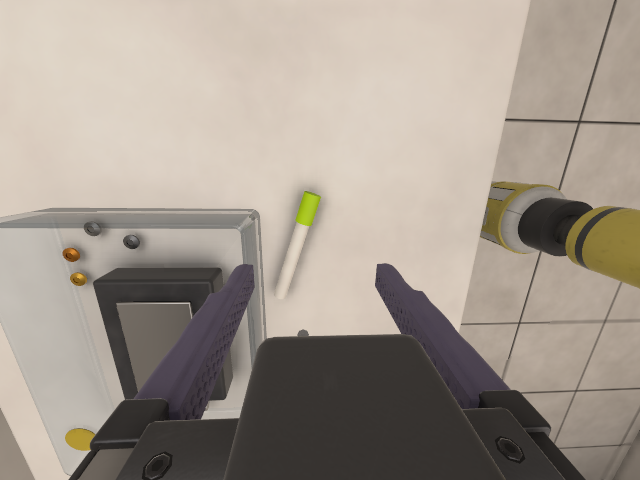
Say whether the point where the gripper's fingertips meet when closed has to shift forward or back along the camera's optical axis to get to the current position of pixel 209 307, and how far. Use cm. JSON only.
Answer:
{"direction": "back", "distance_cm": 5.4}

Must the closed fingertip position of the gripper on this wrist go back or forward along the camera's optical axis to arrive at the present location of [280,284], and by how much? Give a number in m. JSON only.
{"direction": "forward", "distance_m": 0.227}

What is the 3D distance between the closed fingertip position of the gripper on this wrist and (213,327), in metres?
0.08

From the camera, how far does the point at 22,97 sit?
0.32m

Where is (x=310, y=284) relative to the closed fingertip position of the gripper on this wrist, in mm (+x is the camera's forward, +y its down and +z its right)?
(251, 51, -13)

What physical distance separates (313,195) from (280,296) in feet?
0.56

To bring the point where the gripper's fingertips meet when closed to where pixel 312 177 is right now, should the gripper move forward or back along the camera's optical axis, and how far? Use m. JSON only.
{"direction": "forward", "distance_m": 0.200}

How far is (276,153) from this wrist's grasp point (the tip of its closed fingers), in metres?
0.24

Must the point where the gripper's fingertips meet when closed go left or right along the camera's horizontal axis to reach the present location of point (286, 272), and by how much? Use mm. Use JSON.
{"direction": "left", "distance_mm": 49}

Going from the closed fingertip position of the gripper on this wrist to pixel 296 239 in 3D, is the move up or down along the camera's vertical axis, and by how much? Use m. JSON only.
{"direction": "up", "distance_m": 0.024}

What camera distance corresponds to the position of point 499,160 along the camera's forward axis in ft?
3.57

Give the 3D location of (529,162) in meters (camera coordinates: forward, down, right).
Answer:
(1.099, -0.342, 0.923)

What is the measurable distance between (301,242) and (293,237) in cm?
1.4

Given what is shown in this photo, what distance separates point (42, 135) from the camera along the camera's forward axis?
0.33m

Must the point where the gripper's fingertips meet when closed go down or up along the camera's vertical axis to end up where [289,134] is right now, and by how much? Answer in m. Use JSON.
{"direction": "up", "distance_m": 0.171}

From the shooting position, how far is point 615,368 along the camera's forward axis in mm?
1497

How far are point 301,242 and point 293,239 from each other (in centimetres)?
1.3

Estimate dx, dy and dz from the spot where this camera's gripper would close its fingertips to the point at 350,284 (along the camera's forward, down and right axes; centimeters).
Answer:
(25.6, 5.2, 5.5)

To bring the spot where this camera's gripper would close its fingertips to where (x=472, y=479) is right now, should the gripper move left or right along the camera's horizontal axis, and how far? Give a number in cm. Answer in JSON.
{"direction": "right", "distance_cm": 1.9}

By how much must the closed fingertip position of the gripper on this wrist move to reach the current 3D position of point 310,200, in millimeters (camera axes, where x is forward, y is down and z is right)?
(183, -79, -11)
